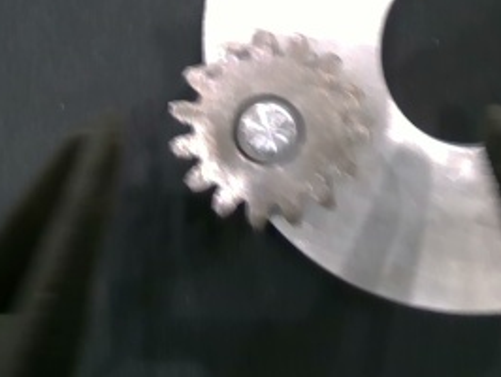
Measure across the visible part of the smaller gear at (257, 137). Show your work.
Actual span ≈ 4.4 cm
Opposite edges: (187, 175), (355, 86)
Span in the image = sqrt((355 - 187)^2 + (175 - 86)^2) = 190 px
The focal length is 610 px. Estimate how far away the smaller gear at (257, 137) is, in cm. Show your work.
Distance = focal length * actual span / span in the image = 610 * 4.4 / 190 = 14.1 cm
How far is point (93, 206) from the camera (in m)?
0.10
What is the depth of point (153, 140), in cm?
16.9
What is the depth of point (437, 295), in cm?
16.1
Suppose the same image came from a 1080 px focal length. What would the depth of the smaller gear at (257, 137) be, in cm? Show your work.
Distance = focal length * actual span / span in the image = 1080 * 4.4 / 190 = 25.0 cm
